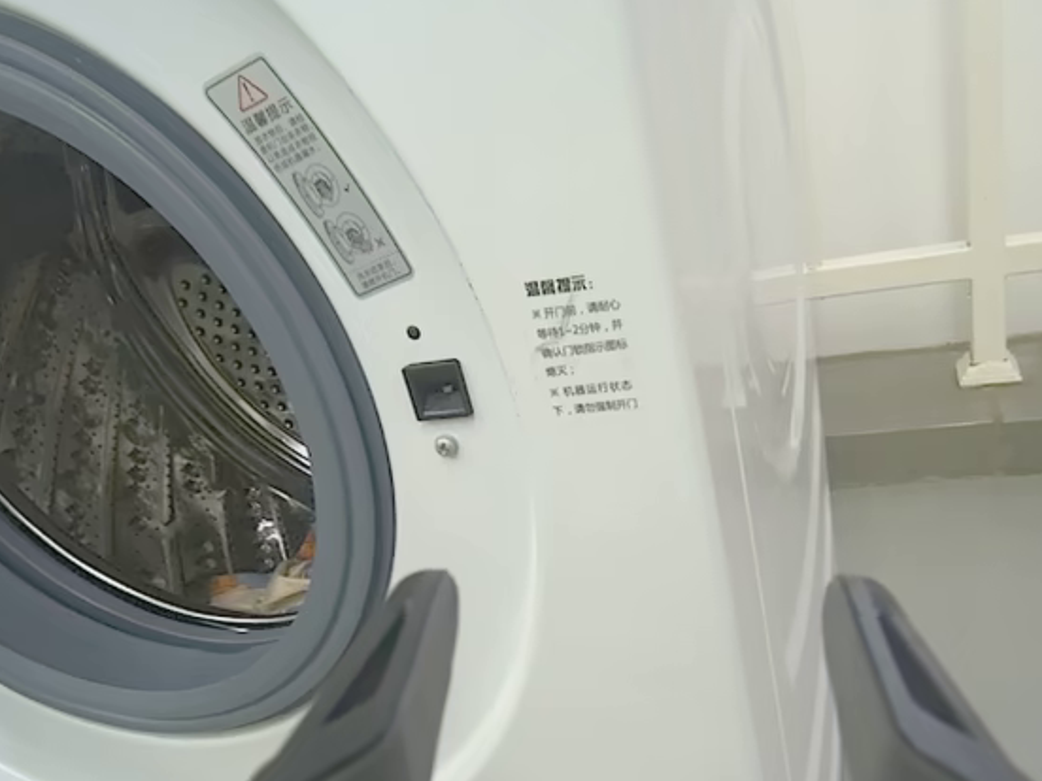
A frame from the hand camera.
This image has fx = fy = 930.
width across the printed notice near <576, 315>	3.1 cm.
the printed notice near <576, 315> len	4.6 cm.
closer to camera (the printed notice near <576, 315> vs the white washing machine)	The printed notice.
